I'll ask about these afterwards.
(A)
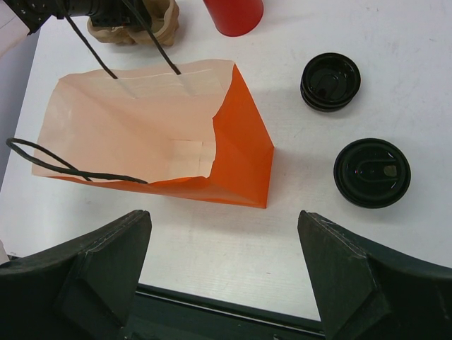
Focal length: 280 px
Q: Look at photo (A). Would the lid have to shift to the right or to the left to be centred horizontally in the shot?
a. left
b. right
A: a
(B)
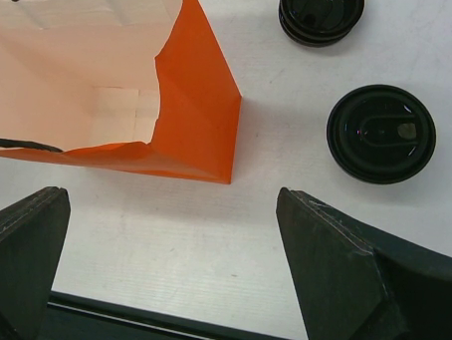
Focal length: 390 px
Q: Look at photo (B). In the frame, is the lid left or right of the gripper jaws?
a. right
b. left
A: a
